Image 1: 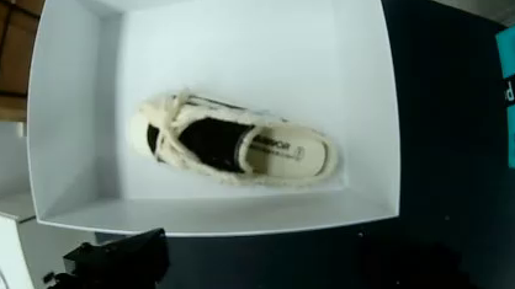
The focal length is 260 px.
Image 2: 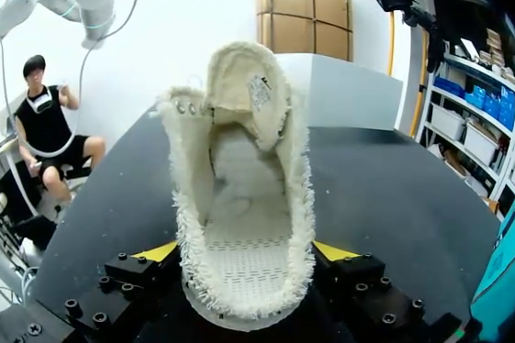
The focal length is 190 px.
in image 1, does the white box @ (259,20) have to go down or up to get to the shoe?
down
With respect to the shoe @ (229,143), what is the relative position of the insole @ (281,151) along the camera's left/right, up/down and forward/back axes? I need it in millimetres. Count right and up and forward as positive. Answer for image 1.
(58, -10, 42)
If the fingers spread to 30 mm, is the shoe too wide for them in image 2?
Yep.
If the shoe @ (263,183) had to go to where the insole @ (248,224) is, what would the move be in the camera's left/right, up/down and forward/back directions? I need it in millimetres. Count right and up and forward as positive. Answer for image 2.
(-13, -29, -39)
